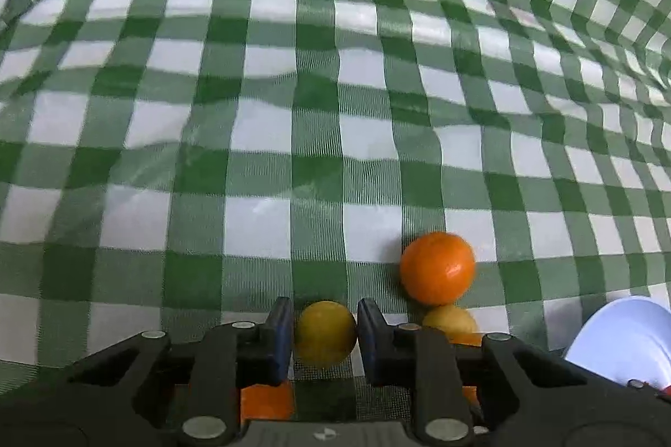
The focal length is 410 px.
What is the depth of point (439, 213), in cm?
23.2
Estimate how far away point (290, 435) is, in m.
0.06
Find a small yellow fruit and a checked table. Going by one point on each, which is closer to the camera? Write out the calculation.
Small yellow fruit: at (325, 332), depth ≈ 13.7 cm
Checked table: at (283, 148), depth ≈ 22.4 cm
Compare the depths: 13.7 < 22.4
Answer: small yellow fruit
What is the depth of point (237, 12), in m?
0.27
